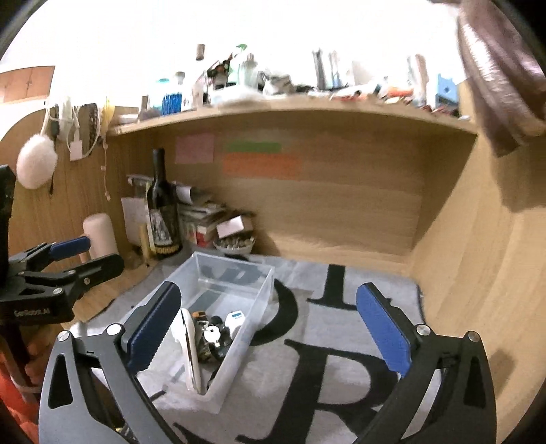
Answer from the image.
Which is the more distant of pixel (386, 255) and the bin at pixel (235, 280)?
pixel (386, 255)

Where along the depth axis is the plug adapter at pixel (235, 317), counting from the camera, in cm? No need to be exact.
approx. 29 centimeters

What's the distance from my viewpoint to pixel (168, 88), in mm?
approx. 343 millimeters

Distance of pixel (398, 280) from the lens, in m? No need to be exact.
approx. 0.38 meters

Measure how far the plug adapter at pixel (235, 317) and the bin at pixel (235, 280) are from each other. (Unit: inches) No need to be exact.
approx. 4 inches

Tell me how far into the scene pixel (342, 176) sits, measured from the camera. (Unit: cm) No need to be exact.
approx. 46 centimeters

